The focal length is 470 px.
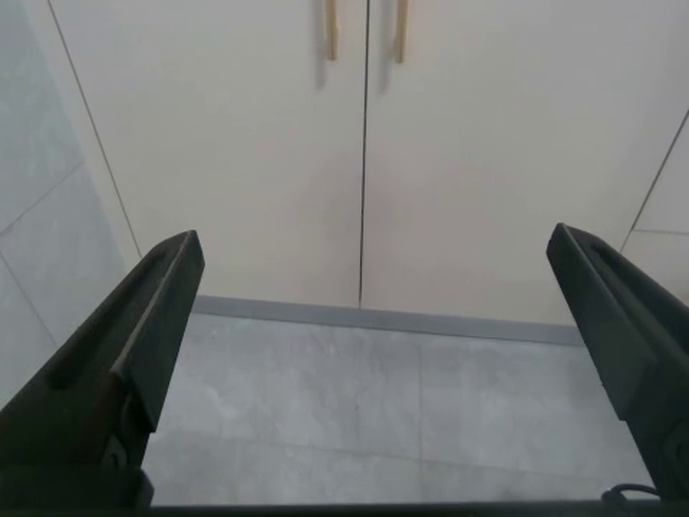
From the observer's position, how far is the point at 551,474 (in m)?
0.737

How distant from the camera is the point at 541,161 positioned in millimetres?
631

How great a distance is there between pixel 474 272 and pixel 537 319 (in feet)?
0.548

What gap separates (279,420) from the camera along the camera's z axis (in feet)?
2.682

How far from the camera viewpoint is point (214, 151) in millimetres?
675

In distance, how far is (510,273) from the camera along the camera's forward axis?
0.771 m

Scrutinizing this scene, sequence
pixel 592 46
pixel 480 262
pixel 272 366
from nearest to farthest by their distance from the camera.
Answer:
pixel 592 46 → pixel 480 262 → pixel 272 366

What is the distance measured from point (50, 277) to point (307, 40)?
485 millimetres

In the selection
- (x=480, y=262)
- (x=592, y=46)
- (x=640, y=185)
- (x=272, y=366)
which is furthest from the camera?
(x=272, y=366)

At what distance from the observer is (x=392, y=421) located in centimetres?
81.1

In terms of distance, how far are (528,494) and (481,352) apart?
0.276m

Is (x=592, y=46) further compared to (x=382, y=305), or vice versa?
(x=382, y=305)

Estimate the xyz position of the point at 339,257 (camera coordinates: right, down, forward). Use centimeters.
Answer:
(-1.0, -0.1, 78.9)

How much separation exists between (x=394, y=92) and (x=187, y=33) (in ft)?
0.870

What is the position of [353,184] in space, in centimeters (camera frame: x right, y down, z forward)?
(1.2, -10.9, 69.0)

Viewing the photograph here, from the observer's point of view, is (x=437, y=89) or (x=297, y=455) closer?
(x=437, y=89)

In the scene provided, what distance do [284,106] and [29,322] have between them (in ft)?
1.493

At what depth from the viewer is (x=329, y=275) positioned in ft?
2.692

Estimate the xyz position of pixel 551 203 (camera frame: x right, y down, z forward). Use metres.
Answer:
(0.299, -0.080, 0.673)

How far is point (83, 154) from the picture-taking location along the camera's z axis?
2.298 feet

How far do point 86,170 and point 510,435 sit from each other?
2.674 feet

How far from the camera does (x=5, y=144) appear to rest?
55.9cm

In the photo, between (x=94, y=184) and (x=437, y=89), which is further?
(x=94, y=184)
